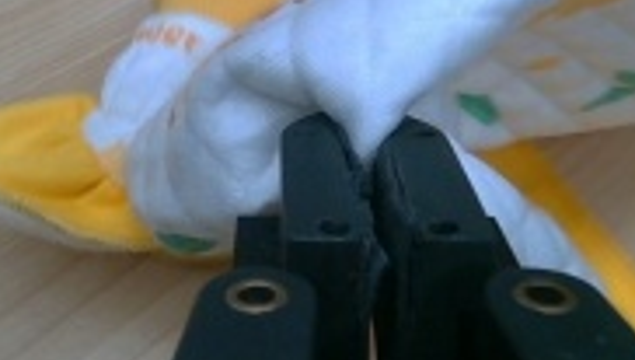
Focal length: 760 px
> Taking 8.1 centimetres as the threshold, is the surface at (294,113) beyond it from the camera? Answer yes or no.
yes
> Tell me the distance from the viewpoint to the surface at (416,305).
7.8 centimetres
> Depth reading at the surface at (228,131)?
12.3 centimetres
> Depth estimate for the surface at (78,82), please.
22.1 centimetres
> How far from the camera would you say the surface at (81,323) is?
18.8 centimetres
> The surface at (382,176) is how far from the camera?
9.2 centimetres
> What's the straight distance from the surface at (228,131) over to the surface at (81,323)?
8.9 centimetres
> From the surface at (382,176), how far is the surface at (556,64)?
7.3 centimetres
